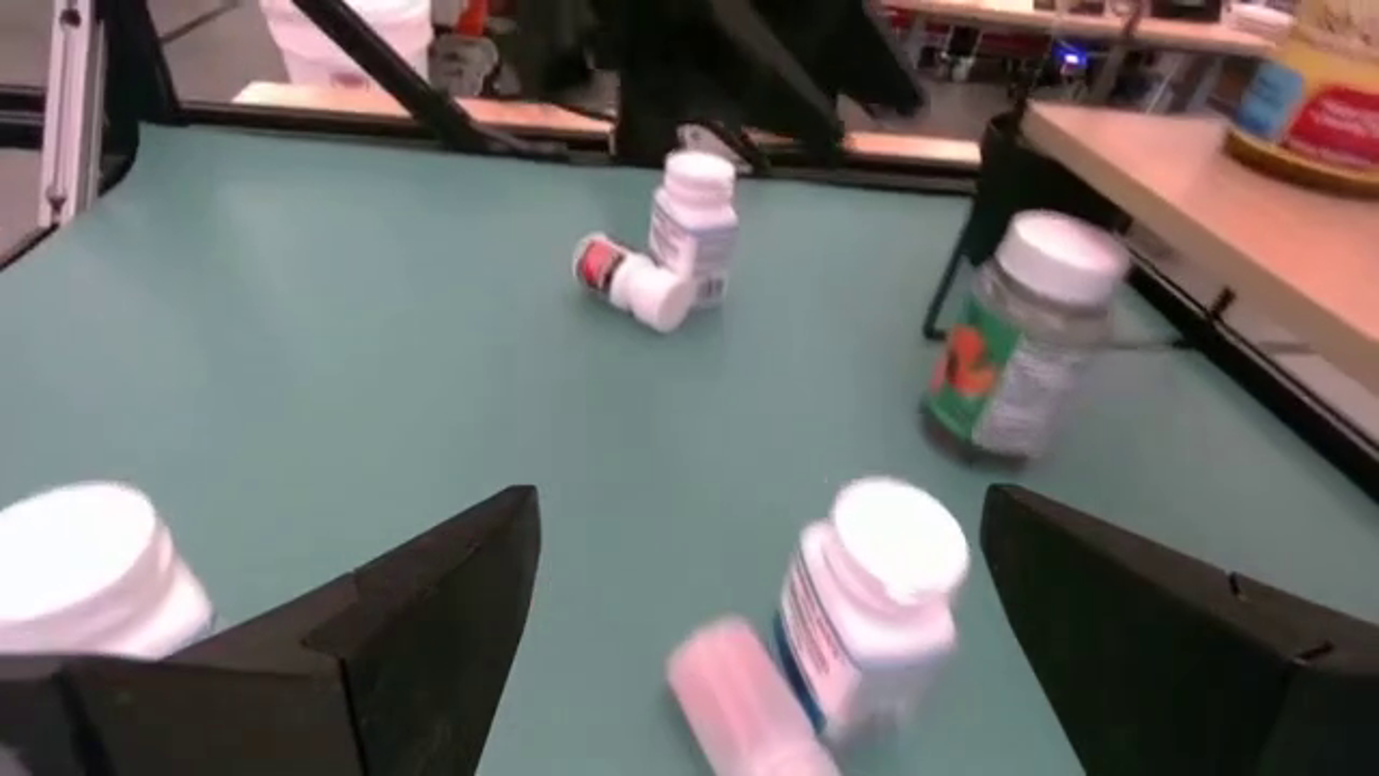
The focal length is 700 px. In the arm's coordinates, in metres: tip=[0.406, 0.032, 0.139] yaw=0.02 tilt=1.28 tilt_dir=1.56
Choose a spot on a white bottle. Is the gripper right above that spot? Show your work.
White bottle: pixel (692, 240)
Spot straight below the gripper: below the image
Offset right in the image ~ -0.003 m
Offset up in the image ~ 0.289 m
Image right, in the arm's axes = (cos(yaw), sin(yaw)) = (cos(0.02), sin(0.02)) = (1.000, 0.020)
Image up, in the arm's axes = (-sin(yaw), cos(yaw)) = (-0.020, 1.000)
Move = offset right * image right + offset up * image up = -0.003 * (1.000, 0.020) + 0.289 * (-0.020, 1.000) = (-0.009, 0.289) m
Target = tip + move = (0.406, 0.032) + (-0.009, 0.289) = (0.397, 0.321) m
Distance to move = sqrt((-0.009)**2 + 0.289**2) = 0.289 m
Lined up (within 0.02 m)? 0.289 >= 0.02, so no
